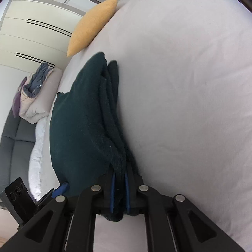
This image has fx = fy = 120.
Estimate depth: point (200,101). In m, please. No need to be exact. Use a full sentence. From where the picture was taken, point (200,101) is about 0.08 m away.
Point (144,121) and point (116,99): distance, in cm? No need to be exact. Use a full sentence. The direct distance between point (144,121) and point (116,99) works out to 7 cm.
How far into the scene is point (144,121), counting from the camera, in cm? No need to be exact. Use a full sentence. The camera sees point (144,121) at a depth of 12 cm.
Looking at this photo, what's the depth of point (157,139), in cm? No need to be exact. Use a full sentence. The depth of point (157,139) is 11 cm.
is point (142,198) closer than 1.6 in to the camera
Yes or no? no
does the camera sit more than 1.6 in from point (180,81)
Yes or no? yes
